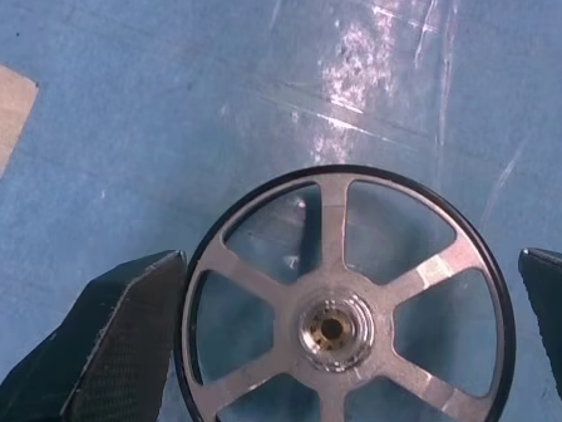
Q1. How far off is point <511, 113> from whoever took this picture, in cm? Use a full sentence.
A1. Along the camera's viewing axis, point <511, 113> is 14.7 cm out.

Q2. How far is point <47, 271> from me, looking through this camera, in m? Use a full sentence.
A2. The camera is separated from point <47, 271> by 0.140 m.

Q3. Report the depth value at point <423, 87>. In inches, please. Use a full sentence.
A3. Point <423, 87> lies at roughly 5.8 in from the camera.

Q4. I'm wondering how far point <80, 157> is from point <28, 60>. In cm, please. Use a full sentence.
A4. In the real scene, point <28, 60> and point <80, 157> are separated by 3.4 cm, point to point.

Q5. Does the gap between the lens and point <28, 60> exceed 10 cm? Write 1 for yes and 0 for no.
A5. 1

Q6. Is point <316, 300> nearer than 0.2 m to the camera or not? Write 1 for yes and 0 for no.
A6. 1

